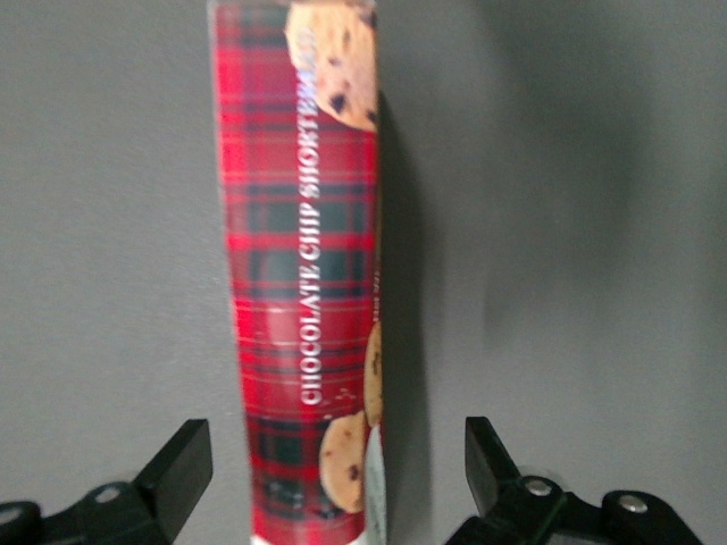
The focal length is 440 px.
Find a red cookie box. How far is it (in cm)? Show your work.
Pixel: (304, 273)
Endpoints: (229, 273), (379, 271)
Size in pixels = √((379 - 229)² + (273 - 271)²) = 150 px
Actual size ≈ 3.9 cm
Distance from the camera = focal length · actual size / size in pixels = 440 · 3.9 / 150 = 11.4 cm
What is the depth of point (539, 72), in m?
0.186
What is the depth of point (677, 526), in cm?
8.8
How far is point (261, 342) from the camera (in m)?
0.112
